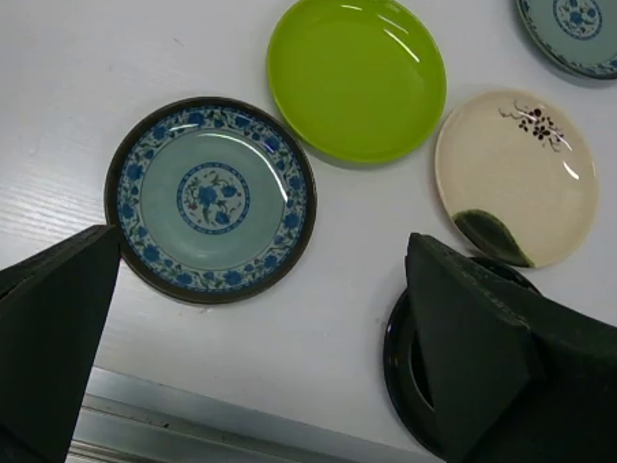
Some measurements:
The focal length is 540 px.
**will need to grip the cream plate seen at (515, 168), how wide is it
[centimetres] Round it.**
15 cm.

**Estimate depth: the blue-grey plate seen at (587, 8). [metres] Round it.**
0.51 m.

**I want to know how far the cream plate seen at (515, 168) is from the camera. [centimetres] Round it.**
45 cm.

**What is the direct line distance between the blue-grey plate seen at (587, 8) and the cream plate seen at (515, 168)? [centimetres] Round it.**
19 cm.

